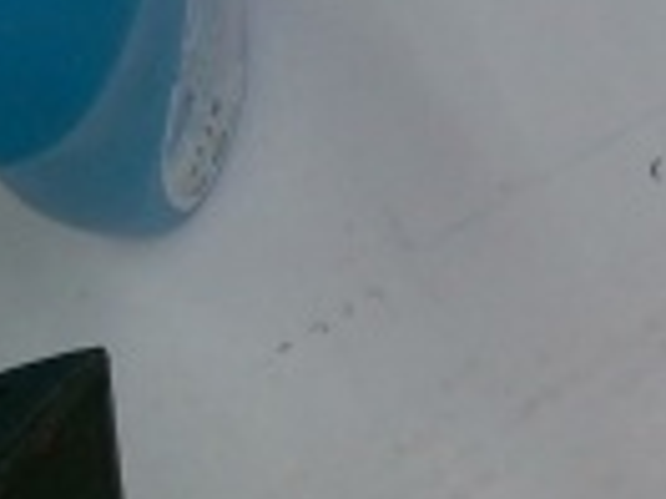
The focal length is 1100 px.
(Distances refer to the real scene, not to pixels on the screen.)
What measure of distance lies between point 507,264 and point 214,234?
0.084 metres

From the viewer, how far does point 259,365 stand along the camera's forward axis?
316 millimetres

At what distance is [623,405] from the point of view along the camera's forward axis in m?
0.314

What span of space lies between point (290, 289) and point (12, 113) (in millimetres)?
149

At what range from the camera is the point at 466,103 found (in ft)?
1.054

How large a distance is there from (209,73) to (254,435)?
11.0 cm

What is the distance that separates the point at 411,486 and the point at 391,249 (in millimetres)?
69

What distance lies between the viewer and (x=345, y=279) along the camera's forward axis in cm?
31.8

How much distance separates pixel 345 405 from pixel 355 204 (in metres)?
0.058

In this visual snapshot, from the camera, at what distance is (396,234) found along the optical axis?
31.9cm

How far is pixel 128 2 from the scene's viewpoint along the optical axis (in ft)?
0.580

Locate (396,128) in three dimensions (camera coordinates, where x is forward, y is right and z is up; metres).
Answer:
(0.321, 0.019, 0.034)

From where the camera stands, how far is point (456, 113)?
0.321 m

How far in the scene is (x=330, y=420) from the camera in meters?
0.314

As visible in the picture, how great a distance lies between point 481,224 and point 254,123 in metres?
0.071

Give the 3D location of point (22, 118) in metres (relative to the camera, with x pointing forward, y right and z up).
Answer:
(0.178, -0.046, 0.020)

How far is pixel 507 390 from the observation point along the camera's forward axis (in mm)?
315

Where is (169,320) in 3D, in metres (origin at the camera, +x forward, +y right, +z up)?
(0.317, -0.045, -0.020)
